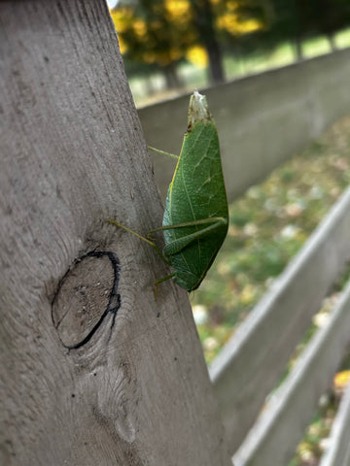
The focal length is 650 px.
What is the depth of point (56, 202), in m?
0.154
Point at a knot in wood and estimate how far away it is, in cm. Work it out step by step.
Pixel: (87, 298)
Endpoints: (64, 346), (108, 251)
Apparent size = √((108 − 64)² + (346 − 251)²) = 105 px
Physical size ≈ 2.6 cm
Distance from the camera = focal length × physical size ÷ apparent size = 650 × 2.6 ÷ 105 = 16.1 cm
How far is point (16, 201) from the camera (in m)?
0.148
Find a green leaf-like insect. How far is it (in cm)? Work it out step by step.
Pixel: (193, 202)
Endpoints: (186, 289), (205, 99)
Apparent size = √((205 − 186)² + (289 − 99)²) = 191 px
Physical size ≈ 5.4 cm
Distance from the camera = focal length × physical size ÷ apparent size = 650 × 5.4 ÷ 191 = 18.4 cm
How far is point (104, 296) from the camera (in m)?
0.166
